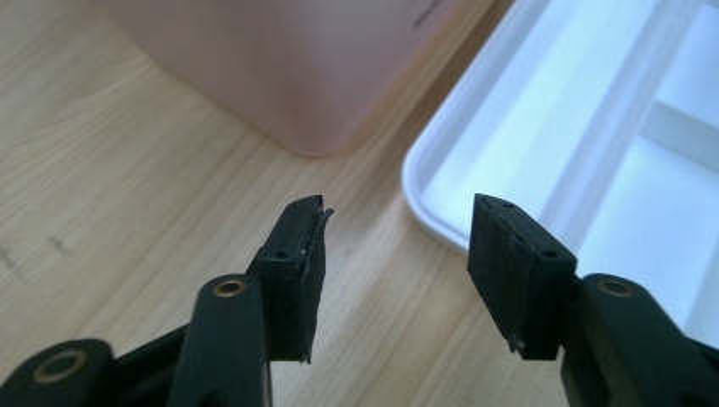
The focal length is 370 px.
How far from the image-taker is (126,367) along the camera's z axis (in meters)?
0.061

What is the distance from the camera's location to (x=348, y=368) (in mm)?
160

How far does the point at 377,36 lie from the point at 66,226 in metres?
0.181

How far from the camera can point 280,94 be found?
0.155 meters

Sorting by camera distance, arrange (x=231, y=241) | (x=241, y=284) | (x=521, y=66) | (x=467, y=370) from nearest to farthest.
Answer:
1. (x=241, y=284)
2. (x=467, y=370)
3. (x=231, y=241)
4. (x=521, y=66)

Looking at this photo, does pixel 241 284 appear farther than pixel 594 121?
No

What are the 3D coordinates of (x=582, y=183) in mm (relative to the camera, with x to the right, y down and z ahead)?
(112, -10, 184)

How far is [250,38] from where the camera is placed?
0.427 ft

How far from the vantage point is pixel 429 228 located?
151 mm

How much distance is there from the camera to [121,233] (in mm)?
185

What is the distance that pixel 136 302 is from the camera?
6.82 inches

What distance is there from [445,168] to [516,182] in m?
0.036

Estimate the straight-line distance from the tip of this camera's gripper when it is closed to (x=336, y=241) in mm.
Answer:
70

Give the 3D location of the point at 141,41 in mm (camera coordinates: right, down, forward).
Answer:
(-119, -88, 198)

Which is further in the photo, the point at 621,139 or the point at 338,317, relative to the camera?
the point at 621,139

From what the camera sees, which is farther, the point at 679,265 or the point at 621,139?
the point at 621,139

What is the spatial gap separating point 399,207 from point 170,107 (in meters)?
0.142

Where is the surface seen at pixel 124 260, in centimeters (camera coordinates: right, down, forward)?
(-11.6, 2.8, 18.0)

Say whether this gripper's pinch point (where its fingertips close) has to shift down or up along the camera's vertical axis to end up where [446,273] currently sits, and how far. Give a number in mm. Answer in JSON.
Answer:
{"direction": "down", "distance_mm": 25}

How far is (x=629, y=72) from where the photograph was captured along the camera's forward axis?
20.5 centimetres

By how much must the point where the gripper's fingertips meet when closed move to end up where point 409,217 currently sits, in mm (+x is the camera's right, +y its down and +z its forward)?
(15, 0, 69)

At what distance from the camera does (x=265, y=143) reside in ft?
0.653

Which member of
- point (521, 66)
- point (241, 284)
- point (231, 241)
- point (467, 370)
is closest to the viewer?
point (241, 284)

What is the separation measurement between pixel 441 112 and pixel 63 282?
0.651 ft

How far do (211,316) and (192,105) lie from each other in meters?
0.180

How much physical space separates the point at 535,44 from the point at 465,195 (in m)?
0.106

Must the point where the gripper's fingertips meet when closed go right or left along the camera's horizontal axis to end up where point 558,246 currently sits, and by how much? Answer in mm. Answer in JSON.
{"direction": "right", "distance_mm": 31}
